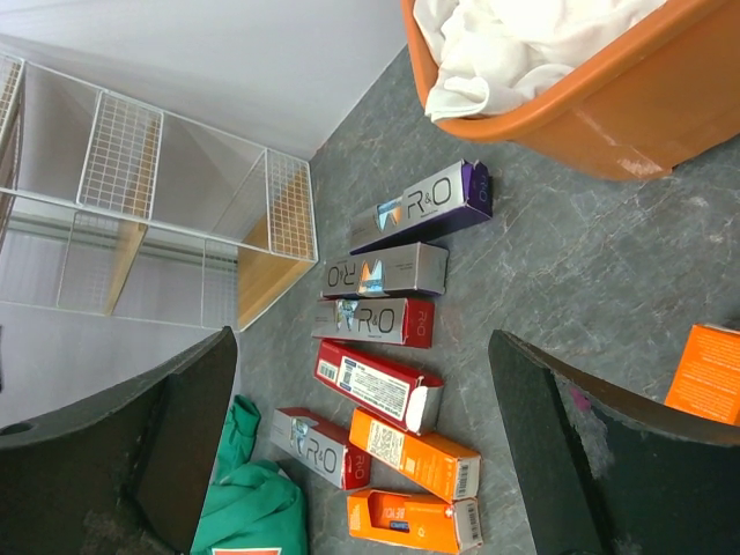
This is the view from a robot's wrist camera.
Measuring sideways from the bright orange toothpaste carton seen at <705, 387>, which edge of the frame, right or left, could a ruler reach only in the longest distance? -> Left
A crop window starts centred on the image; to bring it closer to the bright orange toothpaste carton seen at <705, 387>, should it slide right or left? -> Right
